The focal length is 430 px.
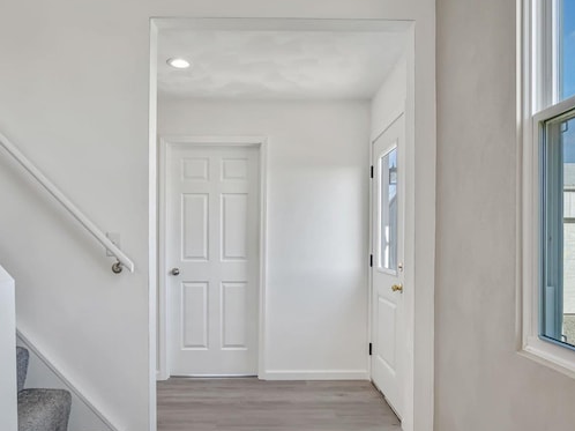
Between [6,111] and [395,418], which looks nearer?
[6,111]

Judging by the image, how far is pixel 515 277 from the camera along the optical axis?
142cm

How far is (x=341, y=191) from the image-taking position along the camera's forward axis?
11.6ft

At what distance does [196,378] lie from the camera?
11.3ft

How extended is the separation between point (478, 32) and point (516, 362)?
1217 mm

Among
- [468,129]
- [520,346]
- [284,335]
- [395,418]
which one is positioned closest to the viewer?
[520,346]

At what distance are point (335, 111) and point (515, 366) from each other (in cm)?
255

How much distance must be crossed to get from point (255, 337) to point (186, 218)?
1155mm

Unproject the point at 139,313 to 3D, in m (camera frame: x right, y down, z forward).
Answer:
(-0.70, 0.46, 1.99)

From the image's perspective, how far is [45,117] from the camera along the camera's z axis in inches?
79.5

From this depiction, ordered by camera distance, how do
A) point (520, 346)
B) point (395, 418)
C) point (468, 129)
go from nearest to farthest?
point (520, 346)
point (468, 129)
point (395, 418)

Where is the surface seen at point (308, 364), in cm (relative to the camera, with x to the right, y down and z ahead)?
(17, 122, 346)

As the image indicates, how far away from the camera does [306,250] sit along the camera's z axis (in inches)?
138

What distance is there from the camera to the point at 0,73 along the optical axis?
2020mm

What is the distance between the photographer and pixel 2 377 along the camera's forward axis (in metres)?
1.19

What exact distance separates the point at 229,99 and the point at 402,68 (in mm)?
1387

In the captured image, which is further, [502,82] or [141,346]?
[141,346]

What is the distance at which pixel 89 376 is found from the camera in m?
1.97

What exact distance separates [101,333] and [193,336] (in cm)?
163

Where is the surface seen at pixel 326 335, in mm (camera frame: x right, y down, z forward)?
(316, 985, 3477)

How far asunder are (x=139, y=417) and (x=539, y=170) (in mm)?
1937

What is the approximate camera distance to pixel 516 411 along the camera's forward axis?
137cm

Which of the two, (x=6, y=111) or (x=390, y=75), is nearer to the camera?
(x=6, y=111)
